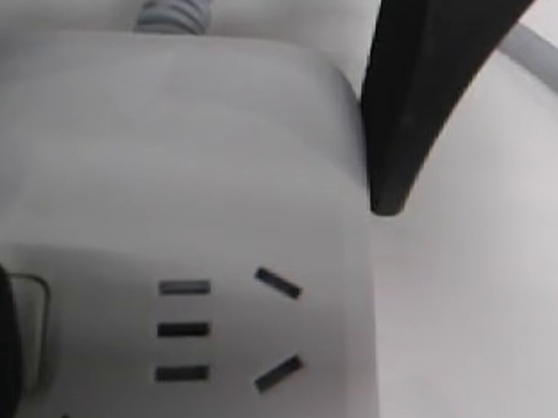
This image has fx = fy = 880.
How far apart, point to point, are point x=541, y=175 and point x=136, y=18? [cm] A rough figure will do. 9
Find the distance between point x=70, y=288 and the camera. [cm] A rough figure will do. 14
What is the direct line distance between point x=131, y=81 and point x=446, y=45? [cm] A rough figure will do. 6
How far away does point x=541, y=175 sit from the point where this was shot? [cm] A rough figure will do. 18
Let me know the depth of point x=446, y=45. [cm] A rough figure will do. 13
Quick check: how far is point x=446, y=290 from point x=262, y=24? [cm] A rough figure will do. 7
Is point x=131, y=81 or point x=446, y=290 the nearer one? point x=131, y=81
